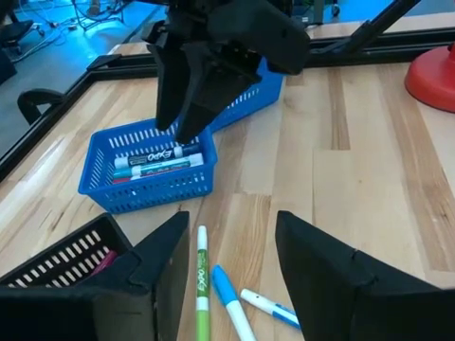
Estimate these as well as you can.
In pixel coordinates with the origin at the top-left and y increasing downward, which has the larger y value: the blue marker @ x=260, y=302 or the green marker @ x=201, y=238?
=> the blue marker
If the robot shifts sideways to the camera's left, does it go toward or away from the blue tray @ x=134, y=138?
=> toward
